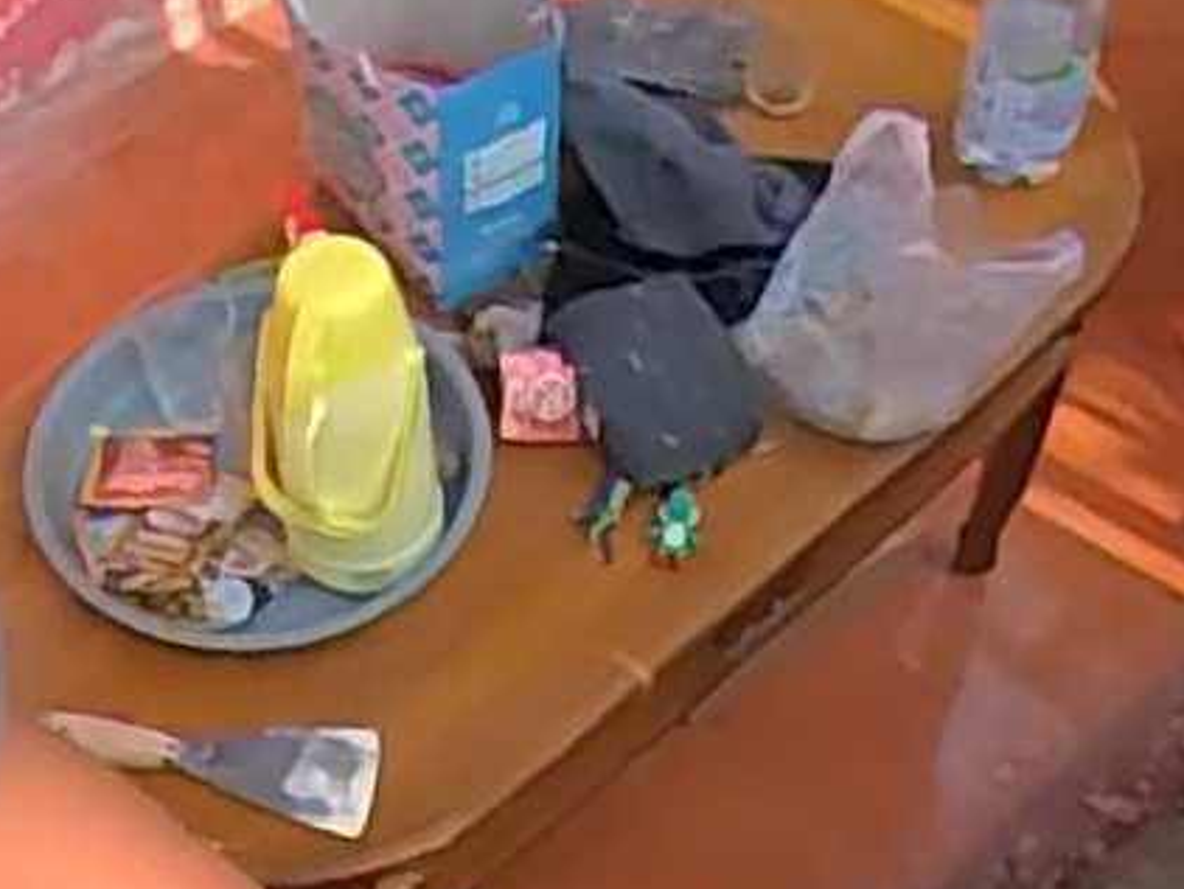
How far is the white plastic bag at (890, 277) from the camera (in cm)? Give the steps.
Edge pixels: (971, 196), (804, 423)
Real span ≈ 18.5 cm
Span in pixels = √((971 − 804)² + (423 − 196)²) = 282 px
Focal length ≈ 2020 px
Depth = focal length × real span ÷ span in pixels = 2020 × 18.5 ÷ 282 = 132.5 cm
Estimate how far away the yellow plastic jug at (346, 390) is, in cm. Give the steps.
Edge pixels: (314, 230), (359, 594)
Real span ≈ 21.5 cm
Span in pixels = √((359 − 314)² + (594 − 230)²) = 367 px
Depth = focal length × real span ÷ span in pixels = 2020 × 21.5 ÷ 367 = 118.3 cm
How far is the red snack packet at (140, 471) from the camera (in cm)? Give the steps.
Edge pixels: (84, 477), (217, 472)
Real span ≈ 8.8 cm
Span in pixels = √((217 − 84)² + (477 − 472)²) = 133 px
Depth = focal length × real span ÷ span in pixels = 2020 × 8.8 ÷ 133 = 133.7 cm
